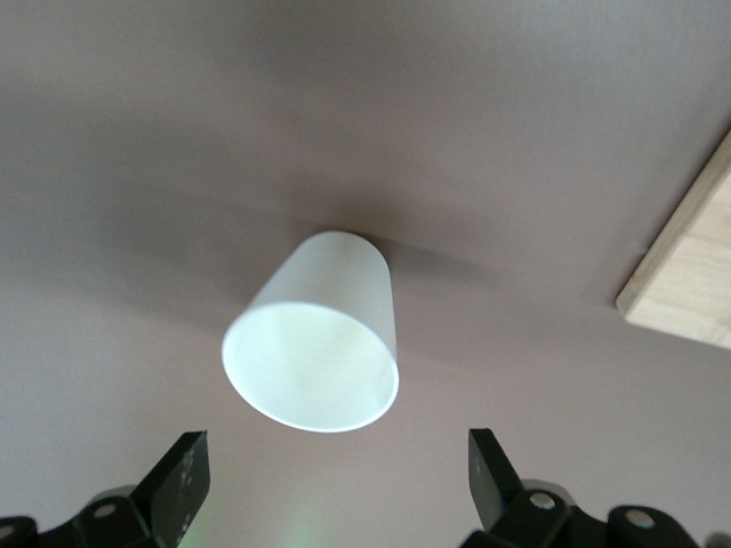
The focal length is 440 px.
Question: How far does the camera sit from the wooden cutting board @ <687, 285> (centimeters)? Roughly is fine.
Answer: 22 centimeters.

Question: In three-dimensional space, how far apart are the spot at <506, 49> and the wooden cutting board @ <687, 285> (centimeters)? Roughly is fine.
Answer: 15 centimeters.

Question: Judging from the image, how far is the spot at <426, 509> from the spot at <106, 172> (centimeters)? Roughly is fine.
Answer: 34 centimeters.

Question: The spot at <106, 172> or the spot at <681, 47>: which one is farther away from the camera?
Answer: The spot at <106, 172>.

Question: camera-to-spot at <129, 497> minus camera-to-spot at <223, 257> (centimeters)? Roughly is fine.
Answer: -15 centimeters.

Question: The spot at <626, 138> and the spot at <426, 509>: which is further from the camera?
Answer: The spot at <426, 509>.

